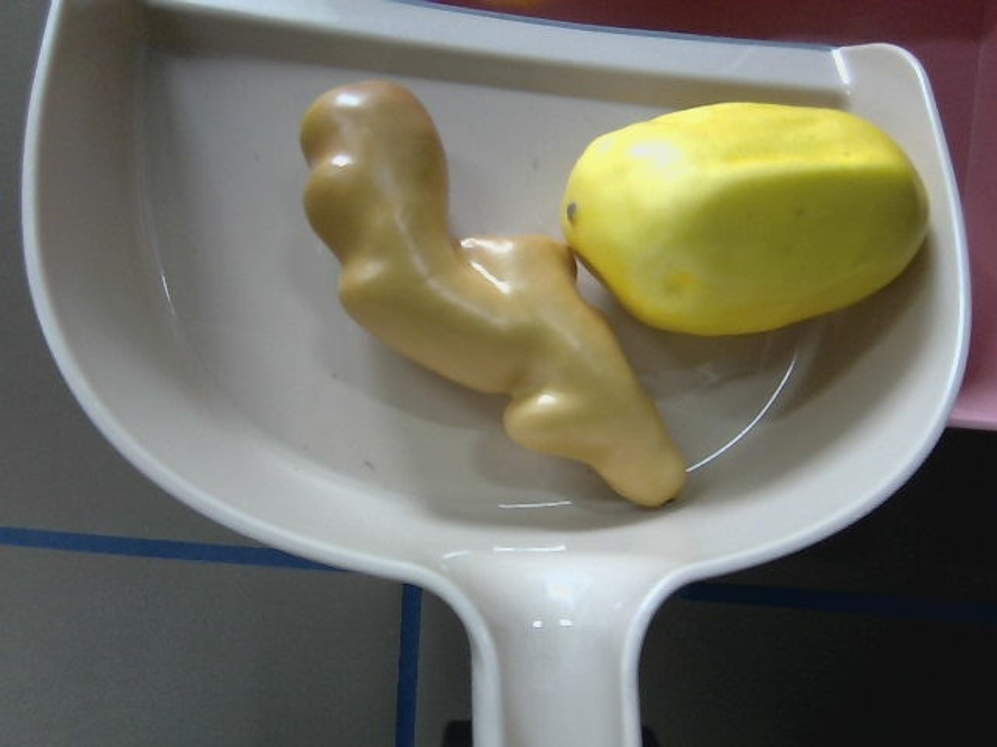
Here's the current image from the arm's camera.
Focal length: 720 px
To put the ginger root where the yellow vegetable is, should it go right or left in the photo? Return JSON.
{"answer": "right"}
Is the yellow vegetable narrow enough to fit between gripper fingers that open to 4 inches? Return JSON.
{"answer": true}
